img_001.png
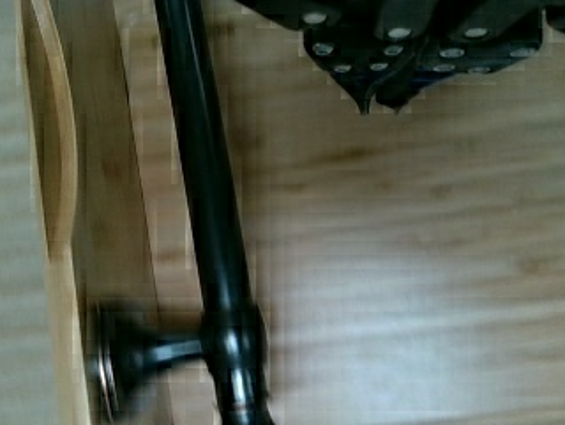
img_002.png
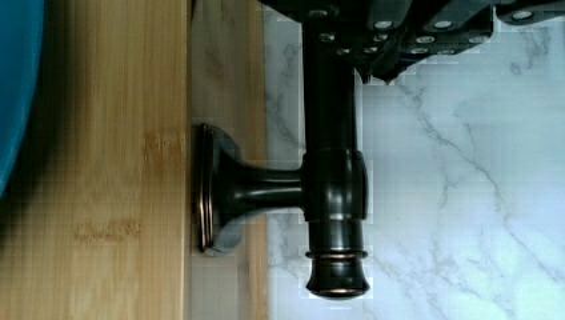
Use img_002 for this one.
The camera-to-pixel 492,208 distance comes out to 8.4 in.
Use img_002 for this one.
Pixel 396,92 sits 9.1 in from the camera.
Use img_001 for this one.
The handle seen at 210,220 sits 9.5 in from the camera.
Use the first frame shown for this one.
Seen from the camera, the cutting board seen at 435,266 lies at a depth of 11.3 in.
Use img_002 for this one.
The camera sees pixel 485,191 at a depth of 8.5 in.
